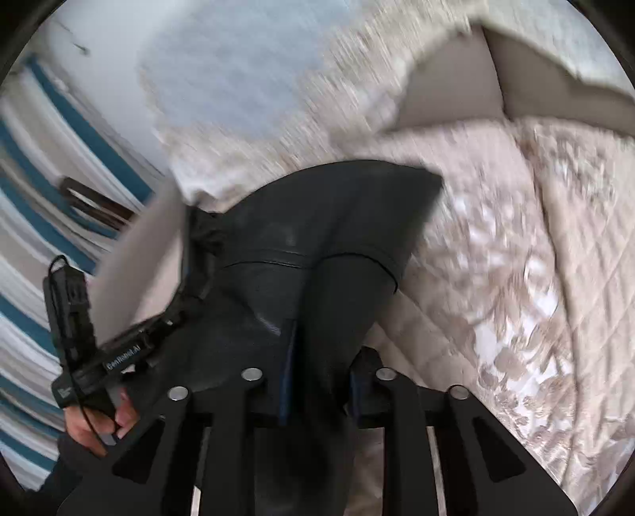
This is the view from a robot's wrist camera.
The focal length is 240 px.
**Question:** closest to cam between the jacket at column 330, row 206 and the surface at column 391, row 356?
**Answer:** From the camera's viewpoint, the closer of the jacket at column 330, row 206 and the surface at column 391, row 356 is the surface at column 391, row 356.

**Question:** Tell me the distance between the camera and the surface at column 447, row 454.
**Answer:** Relative to the camera, the surface at column 447, row 454 sits at a depth of 0.053 meters.

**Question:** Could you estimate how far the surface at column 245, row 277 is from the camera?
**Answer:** Looking through the camera, the surface at column 245, row 277 is about 0.160 meters away.

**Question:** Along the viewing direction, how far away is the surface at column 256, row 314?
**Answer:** The z-distance from the camera to the surface at column 256, row 314 is 0.143 meters.

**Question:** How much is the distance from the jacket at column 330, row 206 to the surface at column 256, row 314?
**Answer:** The segment joining the jacket at column 330, row 206 and the surface at column 256, row 314 has a length of 0.086 meters.

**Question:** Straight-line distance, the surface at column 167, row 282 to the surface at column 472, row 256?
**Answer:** The segment joining the surface at column 167, row 282 and the surface at column 472, row 256 has a length of 0.485 meters.

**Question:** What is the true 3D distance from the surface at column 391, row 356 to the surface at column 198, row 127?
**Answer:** The distance from the surface at column 391, row 356 to the surface at column 198, row 127 is 0.567 meters.

